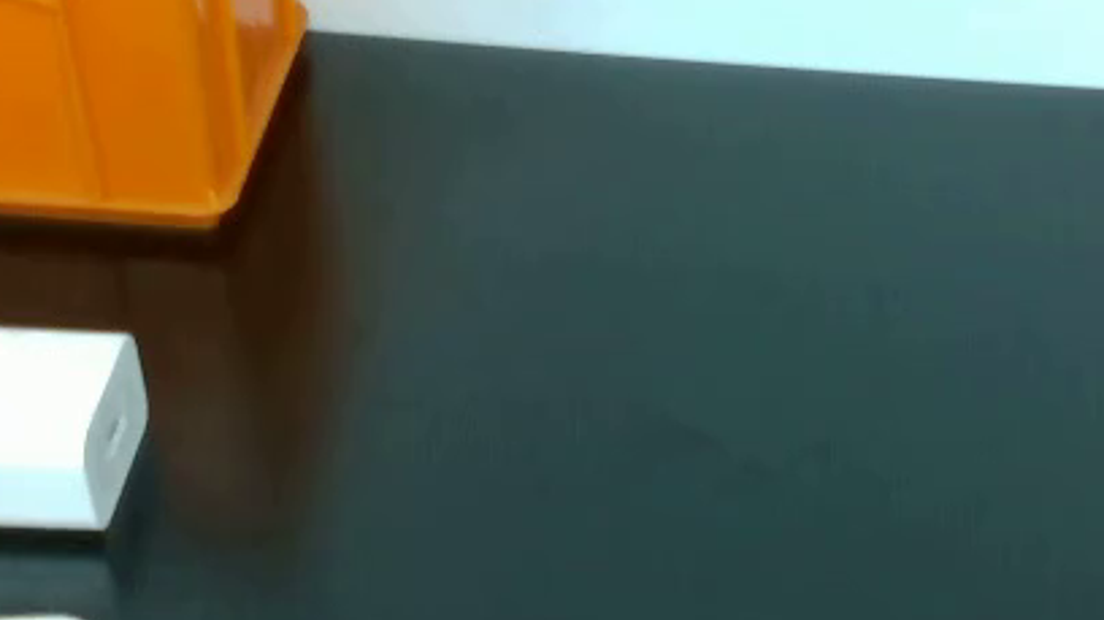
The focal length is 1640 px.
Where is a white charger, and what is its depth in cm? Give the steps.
Pixel: (1, 426)
Opposite edges: (6, 525), (13, 328)
Size in the image = √((13 − 6)² + (525 − 328)²) = 197 px
Physical size ≈ 4.8 cm
Distance = focal length × physical size ÷ size in the image = 1640 × 4.8 ÷ 197 = 40.0 cm
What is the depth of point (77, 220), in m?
0.483
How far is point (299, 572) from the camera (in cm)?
38.8
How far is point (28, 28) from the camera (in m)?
0.443
